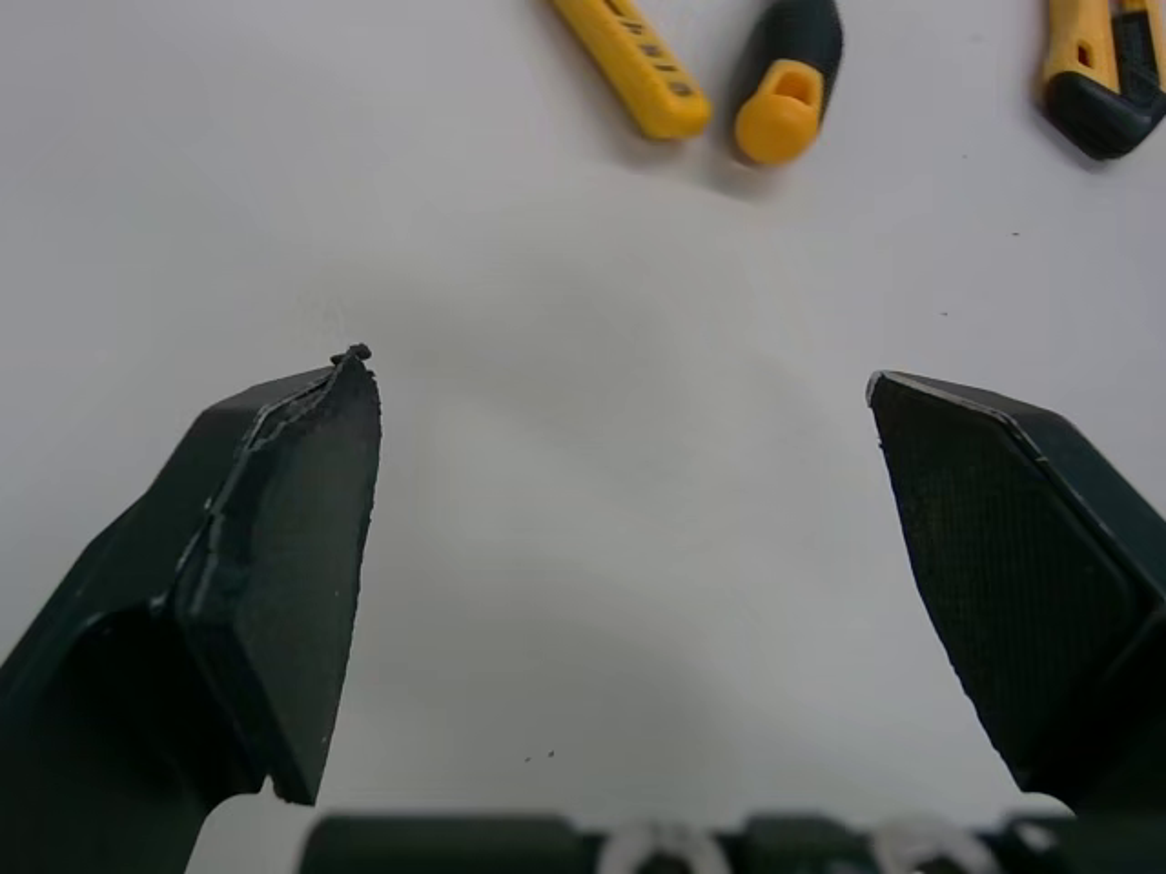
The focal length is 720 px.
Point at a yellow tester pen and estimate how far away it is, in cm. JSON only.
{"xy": [662, 95], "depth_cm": 17.8}
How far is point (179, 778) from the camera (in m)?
0.060
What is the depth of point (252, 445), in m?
0.065
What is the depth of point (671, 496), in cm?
13.9
